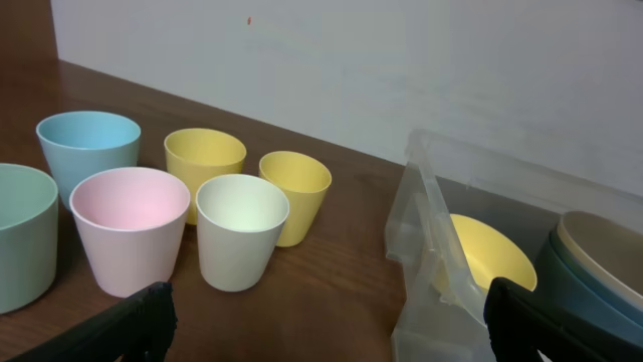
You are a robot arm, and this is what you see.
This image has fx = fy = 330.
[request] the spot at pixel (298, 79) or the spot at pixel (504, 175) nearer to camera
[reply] spot at pixel (504, 175)
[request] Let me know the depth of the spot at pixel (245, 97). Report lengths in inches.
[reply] 24.4
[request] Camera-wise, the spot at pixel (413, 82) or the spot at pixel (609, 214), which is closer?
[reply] spot at pixel (609, 214)
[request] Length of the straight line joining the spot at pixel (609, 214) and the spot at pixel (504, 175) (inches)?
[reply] 5.6
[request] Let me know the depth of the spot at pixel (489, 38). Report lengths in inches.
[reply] 20.1
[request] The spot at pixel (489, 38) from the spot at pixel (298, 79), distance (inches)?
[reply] 12.6
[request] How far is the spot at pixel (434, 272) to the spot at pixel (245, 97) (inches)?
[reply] 20.2
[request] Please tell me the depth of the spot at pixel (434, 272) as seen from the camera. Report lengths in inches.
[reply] 8.3
